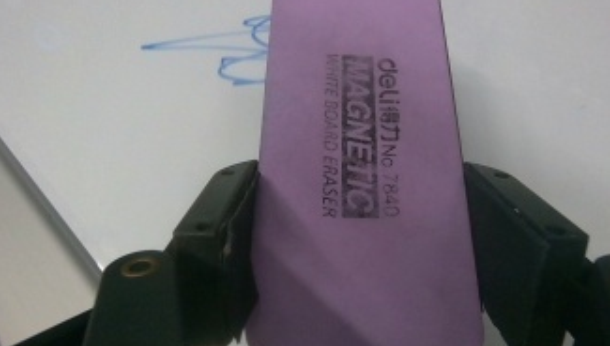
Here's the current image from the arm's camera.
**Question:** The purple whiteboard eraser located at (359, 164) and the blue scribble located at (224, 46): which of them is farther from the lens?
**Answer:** blue scribble

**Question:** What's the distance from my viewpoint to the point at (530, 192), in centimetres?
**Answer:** 8.0

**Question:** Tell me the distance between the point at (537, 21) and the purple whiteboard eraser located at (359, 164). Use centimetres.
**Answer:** 13.0

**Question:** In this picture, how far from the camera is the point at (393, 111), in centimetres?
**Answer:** 9.8

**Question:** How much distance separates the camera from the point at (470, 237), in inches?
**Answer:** 3.4

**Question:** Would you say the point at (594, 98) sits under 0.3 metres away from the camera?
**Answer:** yes

